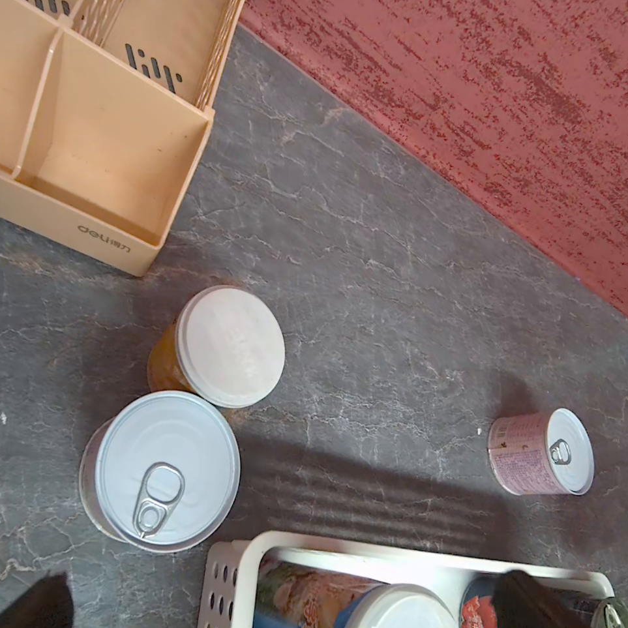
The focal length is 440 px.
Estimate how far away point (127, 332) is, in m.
0.294
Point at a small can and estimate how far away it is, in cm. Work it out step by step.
Pixel: (541, 456)
Opposite edges: (541, 413), (541, 493)
Span in the image = 493 - 413 = 80 px
Physical span: about 7.2 cm
Depth = focal length * physical span / span in the image = 440 * 7.2 / 80 = 39.6 cm
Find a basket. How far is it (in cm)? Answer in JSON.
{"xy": [19, 81], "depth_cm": 24.9}
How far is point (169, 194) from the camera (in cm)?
30.2
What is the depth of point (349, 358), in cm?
38.8
